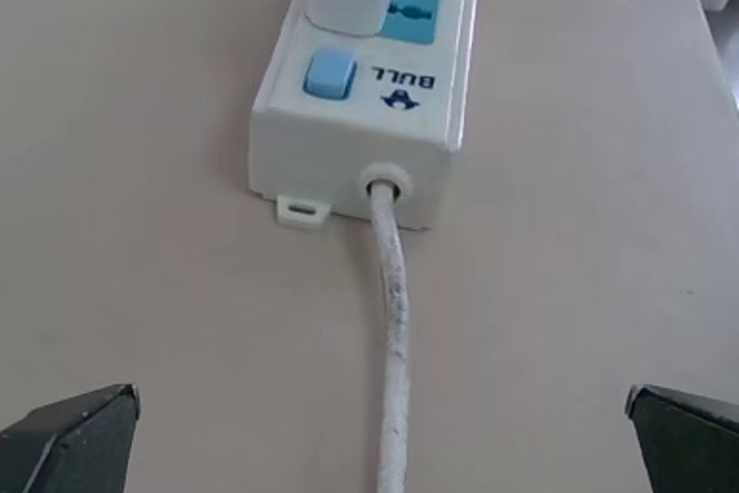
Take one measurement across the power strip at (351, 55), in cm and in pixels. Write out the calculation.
Physical span ≈ 5.6 cm
Opposite edges: (274, 47), (466, 68)
Span in pixels = √((466 - 274)² + (68 - 47)²) = 193 px
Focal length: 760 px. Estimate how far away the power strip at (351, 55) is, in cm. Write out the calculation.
Distance from the camera = focal length · physical span / span in pixels = 760 · 5.6 / 193 = 22.1 cm
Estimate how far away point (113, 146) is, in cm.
23.6
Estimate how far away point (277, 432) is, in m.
0.184
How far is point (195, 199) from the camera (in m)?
0.226
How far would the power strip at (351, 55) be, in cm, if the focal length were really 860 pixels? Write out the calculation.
Distance from the camera = focal length · physical span / span in pixels = 860 · 5.6 / 193 = 25.0 cm
